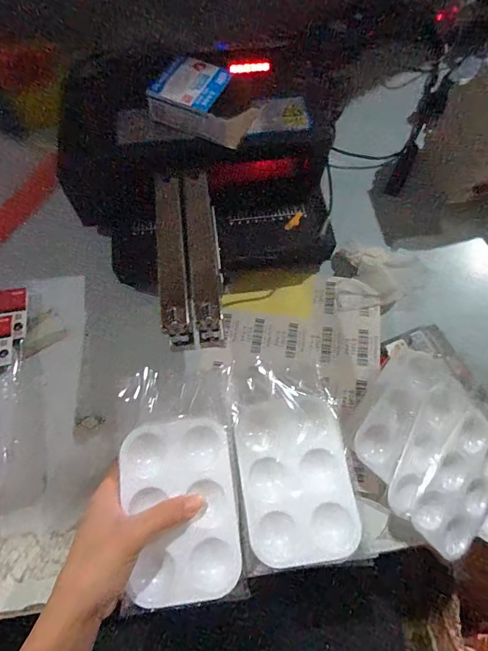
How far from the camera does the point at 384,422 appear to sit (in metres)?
0.369

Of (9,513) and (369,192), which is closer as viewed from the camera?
(9,513)

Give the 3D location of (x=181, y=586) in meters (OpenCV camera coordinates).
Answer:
(-0.044, 0.187, 0.283)

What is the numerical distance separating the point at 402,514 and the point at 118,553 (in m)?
0.234

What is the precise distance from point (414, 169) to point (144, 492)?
535 millimetres

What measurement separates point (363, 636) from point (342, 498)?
0.179 m

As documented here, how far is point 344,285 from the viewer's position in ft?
1.566

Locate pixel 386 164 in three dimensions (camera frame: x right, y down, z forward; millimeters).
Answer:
(204, -231, 553)

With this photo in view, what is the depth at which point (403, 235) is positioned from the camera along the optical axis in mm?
520

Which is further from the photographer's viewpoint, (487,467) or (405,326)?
(405,326)

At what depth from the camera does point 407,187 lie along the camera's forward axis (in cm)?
54.3

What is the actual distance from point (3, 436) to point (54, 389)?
65 mm

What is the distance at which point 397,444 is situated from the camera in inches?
14.21

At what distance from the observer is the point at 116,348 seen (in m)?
0.444

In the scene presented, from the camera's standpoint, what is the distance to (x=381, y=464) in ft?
1.177

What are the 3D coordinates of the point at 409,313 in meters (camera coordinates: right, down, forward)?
(0.198, -0.015, 0.468)

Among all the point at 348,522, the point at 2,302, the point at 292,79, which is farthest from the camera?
the point at 292,79

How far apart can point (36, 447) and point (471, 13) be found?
86.0 centimetres

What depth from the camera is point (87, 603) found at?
255 millimetres

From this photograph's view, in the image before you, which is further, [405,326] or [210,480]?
[405,326]

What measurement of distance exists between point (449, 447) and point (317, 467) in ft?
0.435

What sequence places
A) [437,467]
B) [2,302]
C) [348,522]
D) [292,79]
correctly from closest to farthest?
1. [348,522]
2. [437,467]
3. [2,302]
4. [292,79]

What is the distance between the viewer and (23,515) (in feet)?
1.251
